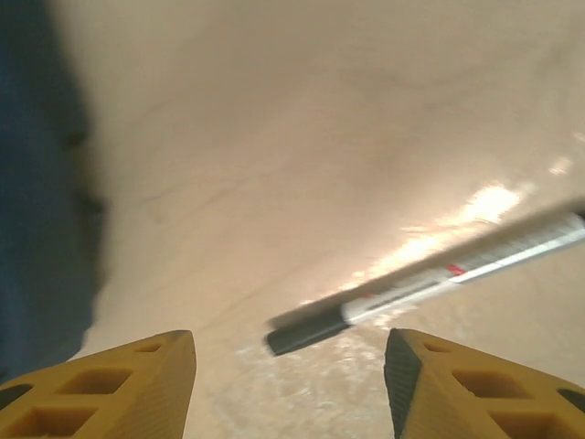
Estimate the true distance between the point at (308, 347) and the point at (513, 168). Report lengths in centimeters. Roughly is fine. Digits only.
12
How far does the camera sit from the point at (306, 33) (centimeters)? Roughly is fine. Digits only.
13
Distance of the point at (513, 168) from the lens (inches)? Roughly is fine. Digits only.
5
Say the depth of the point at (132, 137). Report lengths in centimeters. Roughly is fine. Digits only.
16
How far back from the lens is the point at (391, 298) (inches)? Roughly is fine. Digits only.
6
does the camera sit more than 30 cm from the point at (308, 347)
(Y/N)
N
